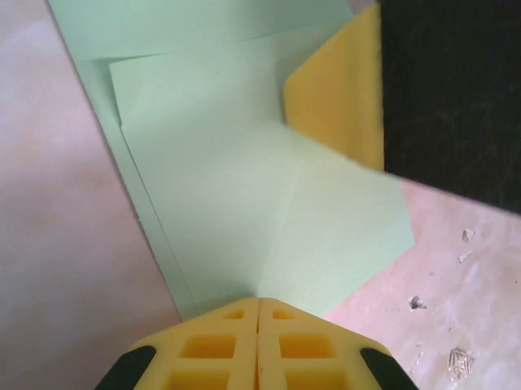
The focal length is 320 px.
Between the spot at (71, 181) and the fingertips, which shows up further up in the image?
the spot at (71, 181)
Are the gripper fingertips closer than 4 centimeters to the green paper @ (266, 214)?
yes
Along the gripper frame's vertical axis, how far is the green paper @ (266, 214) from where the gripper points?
up 2.4 centimeters
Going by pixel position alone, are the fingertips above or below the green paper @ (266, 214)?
below
